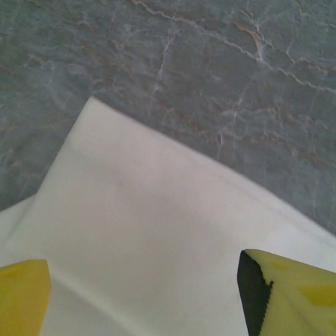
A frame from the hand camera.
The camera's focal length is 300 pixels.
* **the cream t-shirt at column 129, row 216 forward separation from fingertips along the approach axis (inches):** 1.5
